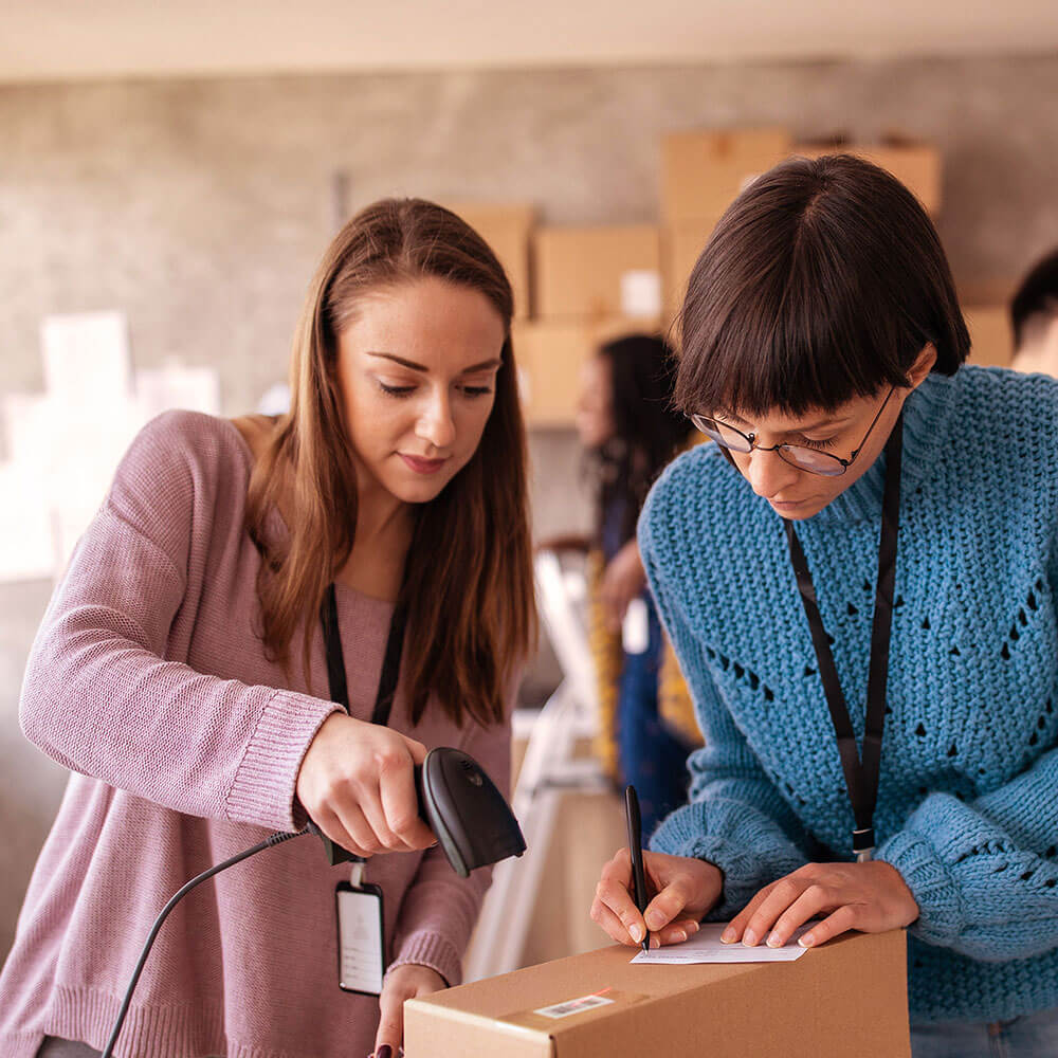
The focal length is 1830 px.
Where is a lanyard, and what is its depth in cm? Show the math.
Pixel: (878, 656)
Edges: (856, 856), (900, 415)
Size in the image = √((900 - 856)² + (856 - 415)²) = 443 px
Physical size ≈ 36.3 cm
Depth = focal length · physical size / size in the image = 1830 · 36.3 / 443 = 150.0 cm
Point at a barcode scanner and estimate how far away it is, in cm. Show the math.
Pixel: (457, 814)
Edges: (309, 822), (516, 820)
Size in the image = √((516 - 309)² + (822 - 820)²) = 207 px
Physical size ≈ 14.4 cm
Depth = focal length · physical size / size in the image = 1830 · 14.4 / 207 = 127.3 cm
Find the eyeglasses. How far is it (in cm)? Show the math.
Pixel: (785, 450)
Edges: (694, 424), (861, 450)
Size in the image = √((861 - 694)² + (450 - 424)²) = 169 px
Physical size ≈ 13.0 cm
Depth = focal length · physical size / size in the image = 1830 · 13.0 / 169 = 140.8 cm
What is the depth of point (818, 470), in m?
1.41
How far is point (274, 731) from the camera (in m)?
1.31
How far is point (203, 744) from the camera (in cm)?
132.9
